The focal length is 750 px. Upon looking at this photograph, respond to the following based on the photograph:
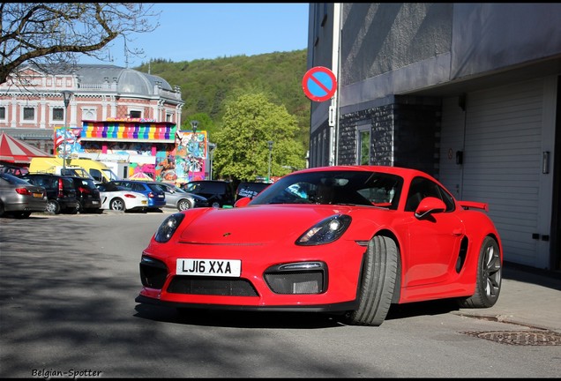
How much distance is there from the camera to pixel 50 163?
4438 centimetres

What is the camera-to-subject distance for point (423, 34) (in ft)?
51.2

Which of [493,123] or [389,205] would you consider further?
[493,123]

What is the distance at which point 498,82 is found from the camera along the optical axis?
13.9 m

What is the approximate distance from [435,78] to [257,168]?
6424 centimetres

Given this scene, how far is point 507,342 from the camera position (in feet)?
20.0

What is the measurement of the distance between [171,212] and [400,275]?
32.5 m

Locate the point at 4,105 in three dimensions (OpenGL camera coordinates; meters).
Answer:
(-28.60, 8.83, -78.06)

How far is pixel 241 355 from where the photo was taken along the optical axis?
16.5ft

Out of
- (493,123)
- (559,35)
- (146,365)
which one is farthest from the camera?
(493,123)

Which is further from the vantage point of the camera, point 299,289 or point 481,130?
point 481,130

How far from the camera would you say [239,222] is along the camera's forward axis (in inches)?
244

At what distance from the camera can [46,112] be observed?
77.6m

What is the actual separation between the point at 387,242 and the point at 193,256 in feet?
5.31

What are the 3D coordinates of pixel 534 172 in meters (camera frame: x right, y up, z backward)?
(4.43, 0.31, -13.09)

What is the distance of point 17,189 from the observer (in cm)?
2325

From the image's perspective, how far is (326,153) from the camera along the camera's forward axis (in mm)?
26859

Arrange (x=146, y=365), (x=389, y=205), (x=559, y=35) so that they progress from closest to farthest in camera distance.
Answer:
(x=146, y=365)
(x=389, y=205)
(x=559, y=35)

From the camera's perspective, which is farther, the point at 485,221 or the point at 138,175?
the point at 138,175

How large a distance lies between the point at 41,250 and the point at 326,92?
20.6 feet

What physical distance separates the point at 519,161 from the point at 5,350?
10.7 meters

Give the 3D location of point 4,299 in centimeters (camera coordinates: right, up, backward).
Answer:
(-275, -109, -752)

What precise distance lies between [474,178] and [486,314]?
8.19 metres
